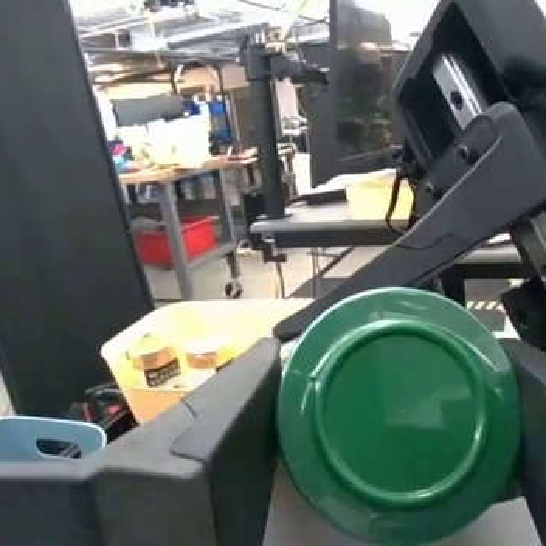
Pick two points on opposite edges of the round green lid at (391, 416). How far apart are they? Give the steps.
True size ≈ 4.4 cm
Edges: (276, 416), (520, 416)
Size in pixels = 520 − 276 = 244 px
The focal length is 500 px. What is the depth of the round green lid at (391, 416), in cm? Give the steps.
Distance = focal length × true size / size in pixels = 500 × 4.4 / 244 = 9.0 cm
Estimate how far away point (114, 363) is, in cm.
66.2
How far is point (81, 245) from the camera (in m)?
1.817
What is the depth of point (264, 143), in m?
1.217
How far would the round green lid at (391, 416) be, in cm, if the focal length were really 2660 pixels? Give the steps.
Distance = focal length × true size / size in pixels = 2660 × 4.4 / 244 = 48.0 cm
